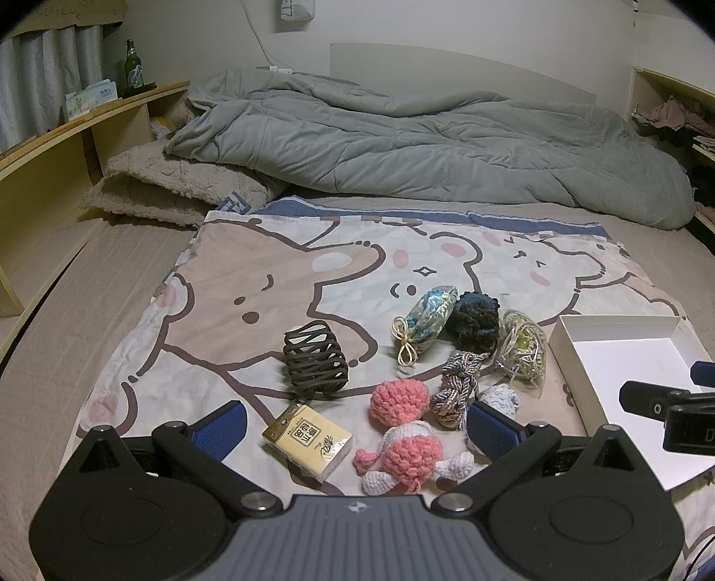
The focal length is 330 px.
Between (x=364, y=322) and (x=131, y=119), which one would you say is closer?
(x=364, y=322)

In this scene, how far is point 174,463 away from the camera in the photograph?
0.074m

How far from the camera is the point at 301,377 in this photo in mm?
343

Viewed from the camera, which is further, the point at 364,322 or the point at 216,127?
the point at 216,127

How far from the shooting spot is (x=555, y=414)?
34.3 cm

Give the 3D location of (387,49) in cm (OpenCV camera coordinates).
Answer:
(11.3, -102.4, 91.6)

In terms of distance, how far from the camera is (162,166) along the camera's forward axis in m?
0.599

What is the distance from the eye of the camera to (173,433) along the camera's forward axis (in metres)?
0.085

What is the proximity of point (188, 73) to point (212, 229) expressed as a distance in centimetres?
97.3

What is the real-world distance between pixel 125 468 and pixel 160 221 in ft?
2.553

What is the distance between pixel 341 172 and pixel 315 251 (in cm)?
28.9

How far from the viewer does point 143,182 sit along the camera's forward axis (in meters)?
0.628

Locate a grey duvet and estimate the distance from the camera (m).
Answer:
[425,139], 0.822 m

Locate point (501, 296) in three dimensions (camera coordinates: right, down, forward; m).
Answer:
(0.230, -0.048, 0.498)

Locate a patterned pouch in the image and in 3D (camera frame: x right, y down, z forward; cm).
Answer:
(427, 324), at (8.0, -0.2, 37.3)

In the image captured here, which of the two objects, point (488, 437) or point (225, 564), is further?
point (488, 437)

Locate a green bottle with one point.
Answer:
(133, 63)

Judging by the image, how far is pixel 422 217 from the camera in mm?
658

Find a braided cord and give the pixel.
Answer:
(454,389)

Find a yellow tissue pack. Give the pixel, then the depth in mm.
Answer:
(309, 440), 304 mm

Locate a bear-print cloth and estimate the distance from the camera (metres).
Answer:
(277, 268), 0.541 metres

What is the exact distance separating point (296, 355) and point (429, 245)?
34.8 centimetres

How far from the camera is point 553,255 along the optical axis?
58.9cm
